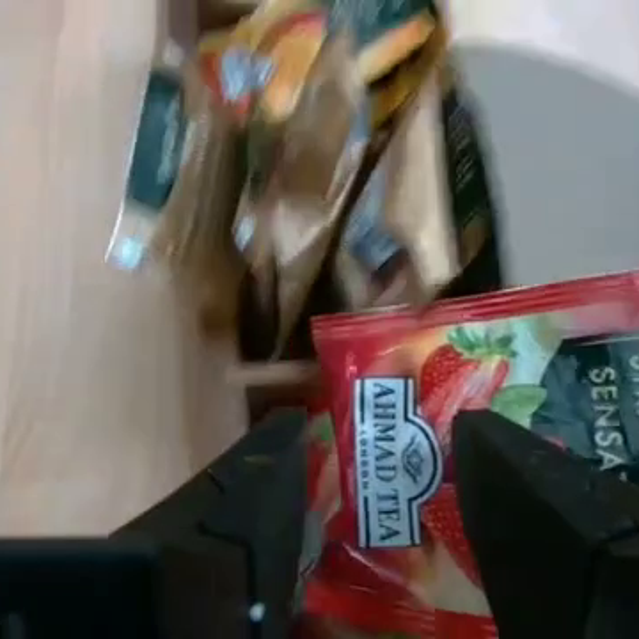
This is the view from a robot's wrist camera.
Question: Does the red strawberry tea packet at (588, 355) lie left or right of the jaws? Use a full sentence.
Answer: The side of the gripper that the red strawberry tea packet at (588, 355) is on is the right.

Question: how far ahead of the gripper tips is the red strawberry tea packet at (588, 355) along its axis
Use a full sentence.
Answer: The approach-axis offset between the TCP and the red strawberry tea packet at (588, 355) is 0.01 meters.

